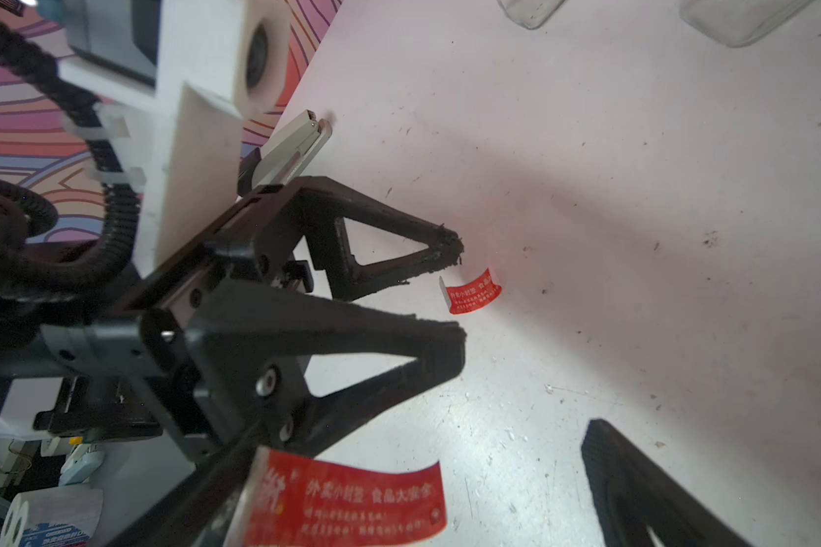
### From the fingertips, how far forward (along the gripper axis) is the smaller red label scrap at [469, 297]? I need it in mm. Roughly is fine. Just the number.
141

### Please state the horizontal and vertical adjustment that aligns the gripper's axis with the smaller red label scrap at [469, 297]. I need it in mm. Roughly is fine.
right 28 and down 49

